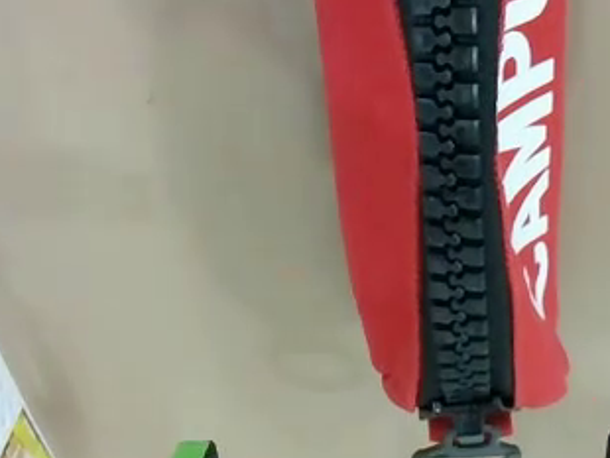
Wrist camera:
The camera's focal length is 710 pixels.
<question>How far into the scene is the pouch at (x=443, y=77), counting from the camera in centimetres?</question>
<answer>Its depth is about 14.4 cm.</answer>
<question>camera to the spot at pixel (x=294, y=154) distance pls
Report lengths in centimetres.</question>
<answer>I'd estimate 26.9 cm.</answer>
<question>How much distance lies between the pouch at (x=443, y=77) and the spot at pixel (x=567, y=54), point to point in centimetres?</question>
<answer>11.8 cm or so.</answer>
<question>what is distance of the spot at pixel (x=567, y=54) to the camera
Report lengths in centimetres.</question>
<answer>Around 23.8 cm.</answer>
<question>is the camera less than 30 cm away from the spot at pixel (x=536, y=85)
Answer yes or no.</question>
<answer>yes</answer>
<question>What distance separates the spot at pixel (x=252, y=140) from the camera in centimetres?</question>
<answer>It's roughly 26.8 cm from the lens.</answer>
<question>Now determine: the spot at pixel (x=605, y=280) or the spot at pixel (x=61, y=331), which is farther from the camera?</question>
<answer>The spot at pixel (x=61, y=331), I'd say.</answer>
